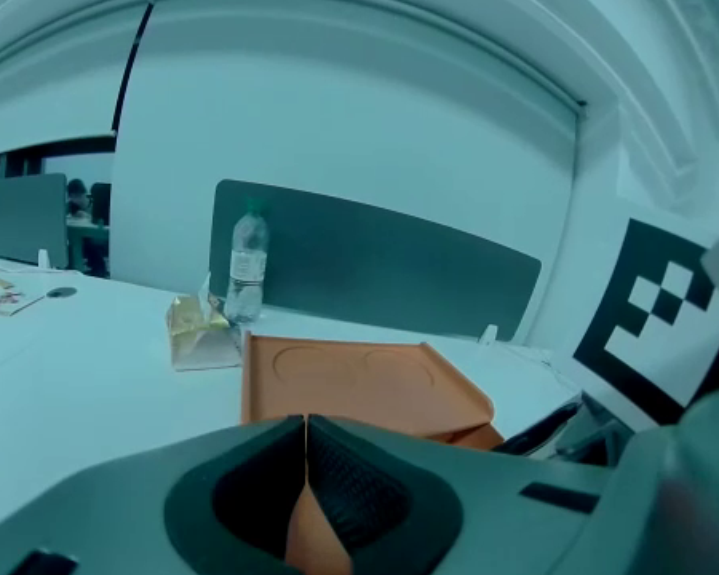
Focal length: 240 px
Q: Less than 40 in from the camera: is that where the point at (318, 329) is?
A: Yes.
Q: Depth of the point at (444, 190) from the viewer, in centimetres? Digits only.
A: 79.1
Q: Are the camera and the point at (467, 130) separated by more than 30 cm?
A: Yes.
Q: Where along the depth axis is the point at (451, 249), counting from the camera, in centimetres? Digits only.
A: 55.1
